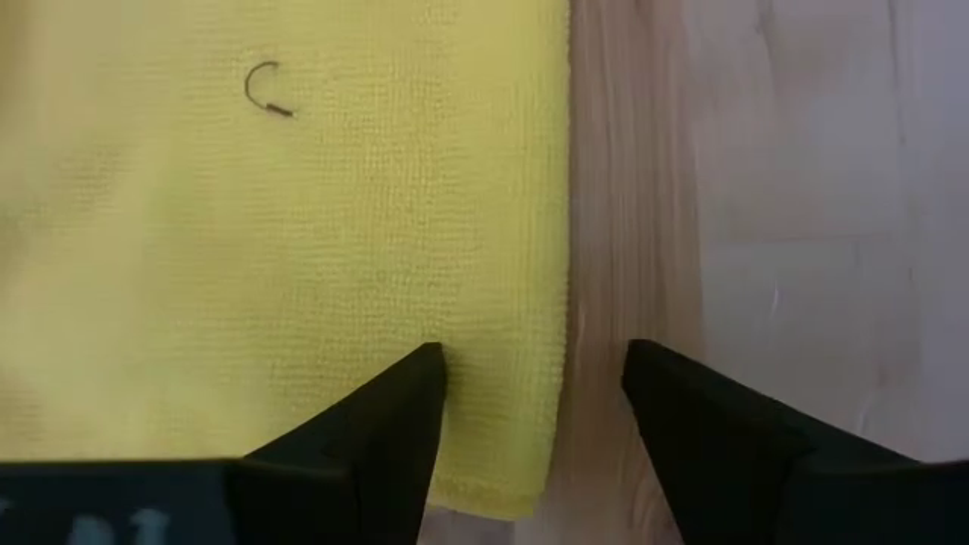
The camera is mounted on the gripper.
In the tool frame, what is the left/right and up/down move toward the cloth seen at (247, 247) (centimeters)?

Left by 6.4 cm / up by 2.5 cm.

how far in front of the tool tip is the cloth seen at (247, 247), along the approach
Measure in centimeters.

0.7 cm.

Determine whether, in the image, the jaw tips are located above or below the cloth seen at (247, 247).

Below.

